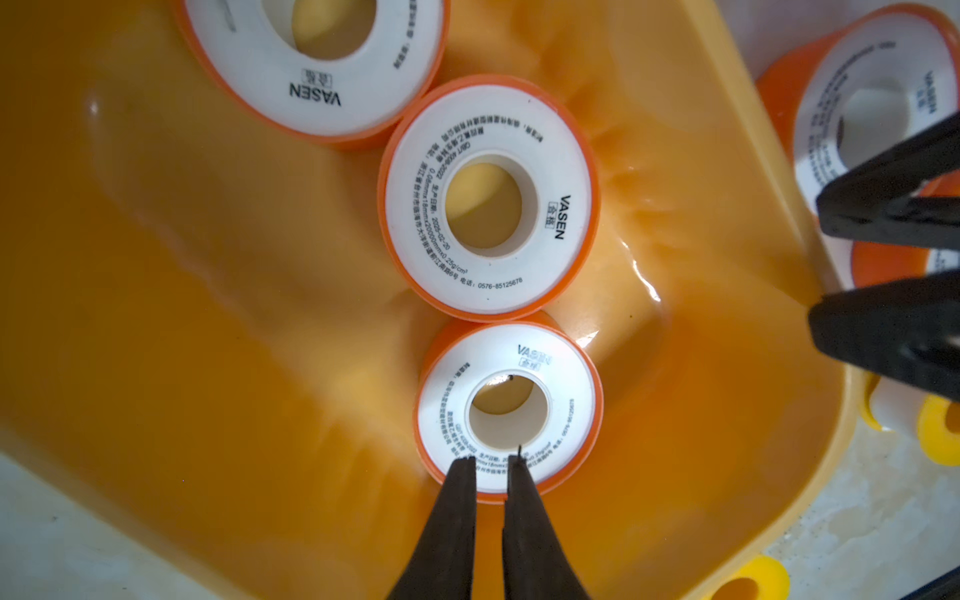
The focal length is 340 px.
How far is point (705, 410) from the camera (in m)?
0.129
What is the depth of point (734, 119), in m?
0.075
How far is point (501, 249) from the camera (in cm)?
11.5
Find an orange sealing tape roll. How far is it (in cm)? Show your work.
Location: (478, 357)
Endpoints: (413, 417), (602, 399)
Size in pixels = sqrt((602 - 413)^2 + (417 - 399)^2) = 190 px
True size: about 7.0 cm
Depth = focal length * true size / size in pixels = 340 * 7.0 / 190 = 12.5 cm
